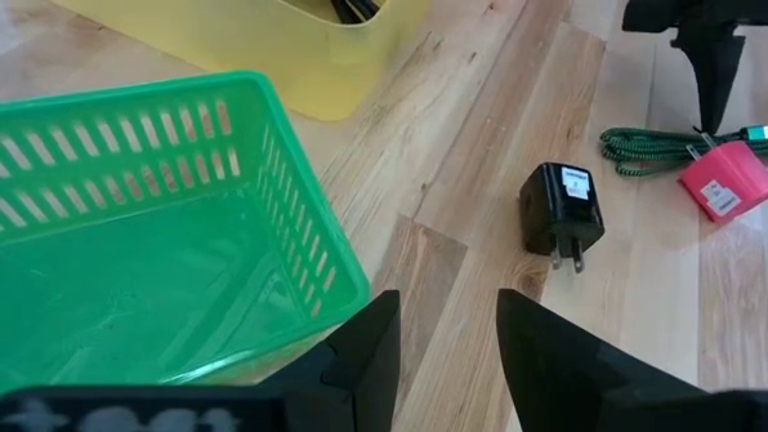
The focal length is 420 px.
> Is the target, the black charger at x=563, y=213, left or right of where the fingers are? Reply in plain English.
To bring the tool in line with the black charger at x=563, y=213, nudge it right.
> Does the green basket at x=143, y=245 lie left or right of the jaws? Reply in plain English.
Compared with the jaws, the green basket at x=143, y=245 is off to the left.
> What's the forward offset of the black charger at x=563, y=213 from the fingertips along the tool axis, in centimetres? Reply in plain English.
The black charger at x=563, y=213 lies ahead of the gripper tips, along the gripper axis, by 9.7 centimetres.
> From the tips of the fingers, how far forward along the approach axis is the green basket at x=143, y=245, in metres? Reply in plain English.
Depth-wise, along the approach, the green basket at x=143, y=245 lies in front of the fingers by 0.070 metres.
